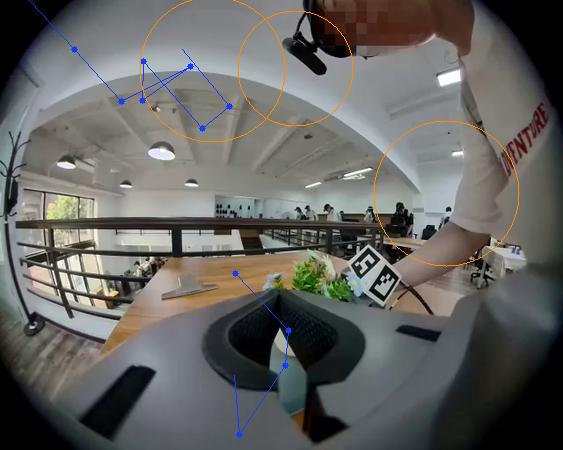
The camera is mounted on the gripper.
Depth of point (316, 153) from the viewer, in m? ~4.47 metres.
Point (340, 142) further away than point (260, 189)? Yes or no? No.
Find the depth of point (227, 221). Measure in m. ~0.83 metres.
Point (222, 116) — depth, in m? ~2.90 metres.
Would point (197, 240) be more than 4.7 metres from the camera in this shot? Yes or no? Yes.
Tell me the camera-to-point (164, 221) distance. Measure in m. ~0.66 metres.
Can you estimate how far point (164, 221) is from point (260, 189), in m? ~6.15 metres.
